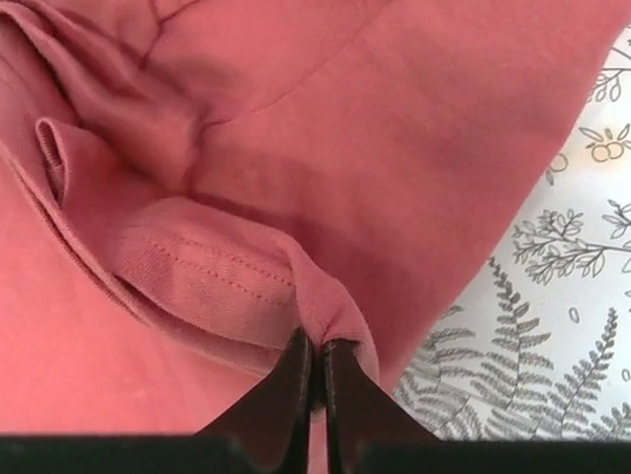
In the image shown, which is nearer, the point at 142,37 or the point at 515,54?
the point at 515,54

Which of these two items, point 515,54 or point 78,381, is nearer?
point 515,54

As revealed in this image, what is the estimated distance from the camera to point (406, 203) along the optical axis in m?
0.18

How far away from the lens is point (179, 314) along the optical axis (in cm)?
16.2

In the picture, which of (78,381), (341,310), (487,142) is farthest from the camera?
(78,381)

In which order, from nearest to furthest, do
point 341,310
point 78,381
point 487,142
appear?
point 341,310, point 487,142, point 78,381

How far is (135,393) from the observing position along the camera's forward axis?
0.21 metres

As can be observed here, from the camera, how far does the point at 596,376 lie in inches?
7.09

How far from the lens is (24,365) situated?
219mm

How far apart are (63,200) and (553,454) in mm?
164

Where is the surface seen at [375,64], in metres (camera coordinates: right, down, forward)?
(0.019, -0.054, 0.177)

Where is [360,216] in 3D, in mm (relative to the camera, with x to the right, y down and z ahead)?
(15, -7, 185)

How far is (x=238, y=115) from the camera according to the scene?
0.623 feet

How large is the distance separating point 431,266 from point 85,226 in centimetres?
10.9

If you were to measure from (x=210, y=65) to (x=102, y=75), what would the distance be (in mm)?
35

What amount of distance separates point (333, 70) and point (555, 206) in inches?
3.27

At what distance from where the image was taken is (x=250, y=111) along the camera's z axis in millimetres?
189

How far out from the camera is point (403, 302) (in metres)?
0.18

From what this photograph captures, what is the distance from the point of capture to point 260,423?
0.269ft

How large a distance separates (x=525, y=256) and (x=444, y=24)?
7.7 cm

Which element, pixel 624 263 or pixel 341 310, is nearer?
pixel 341 310

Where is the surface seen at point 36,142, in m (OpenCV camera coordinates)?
(-0.084, -0.028, 0.170)

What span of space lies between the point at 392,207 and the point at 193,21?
9.1cm
